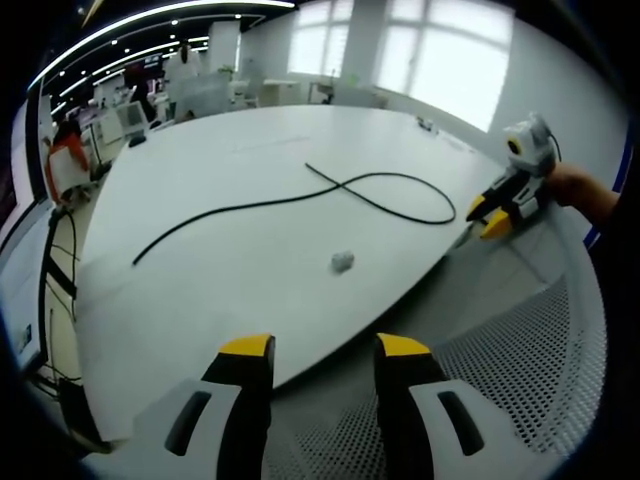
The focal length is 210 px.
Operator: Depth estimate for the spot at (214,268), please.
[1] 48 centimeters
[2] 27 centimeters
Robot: 2
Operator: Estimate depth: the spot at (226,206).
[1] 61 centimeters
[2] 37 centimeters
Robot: 2
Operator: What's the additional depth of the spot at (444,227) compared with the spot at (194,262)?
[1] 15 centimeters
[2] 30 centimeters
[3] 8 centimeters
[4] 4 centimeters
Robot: 1
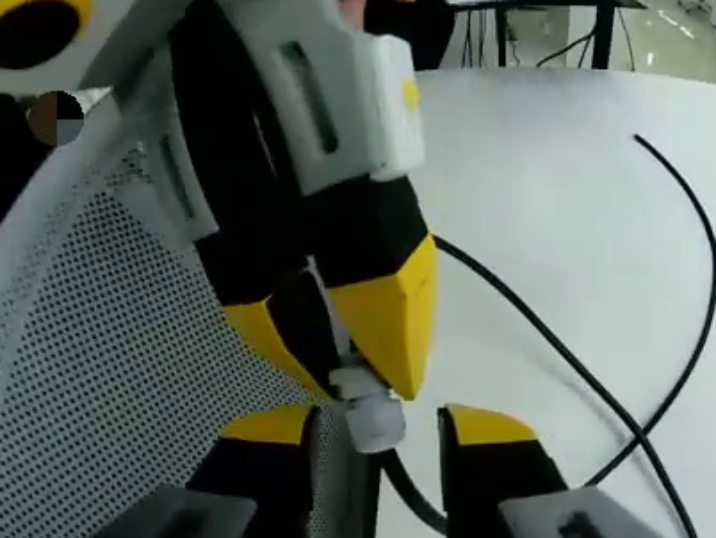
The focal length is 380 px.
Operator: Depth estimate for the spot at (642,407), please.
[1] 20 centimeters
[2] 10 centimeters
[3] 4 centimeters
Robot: 1
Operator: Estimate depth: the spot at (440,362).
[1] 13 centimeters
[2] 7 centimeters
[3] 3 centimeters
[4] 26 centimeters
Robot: 4
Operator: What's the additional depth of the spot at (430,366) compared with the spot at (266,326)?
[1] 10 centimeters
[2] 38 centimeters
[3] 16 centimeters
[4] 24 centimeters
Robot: 3
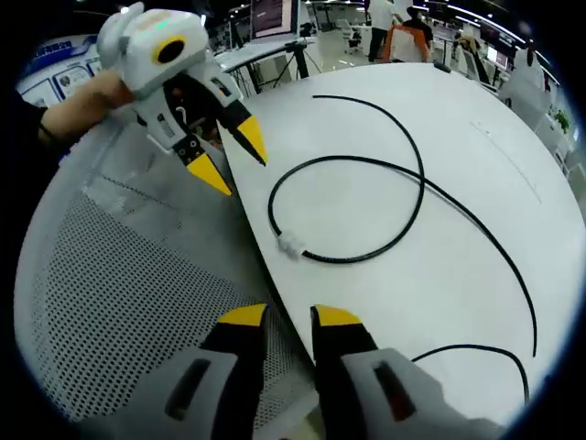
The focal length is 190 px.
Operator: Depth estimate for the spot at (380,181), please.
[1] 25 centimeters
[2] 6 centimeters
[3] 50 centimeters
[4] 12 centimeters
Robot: 1
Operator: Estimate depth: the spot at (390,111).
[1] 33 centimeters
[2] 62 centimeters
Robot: 1
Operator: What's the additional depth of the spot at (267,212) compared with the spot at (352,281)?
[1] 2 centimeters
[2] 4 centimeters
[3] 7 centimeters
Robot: 3
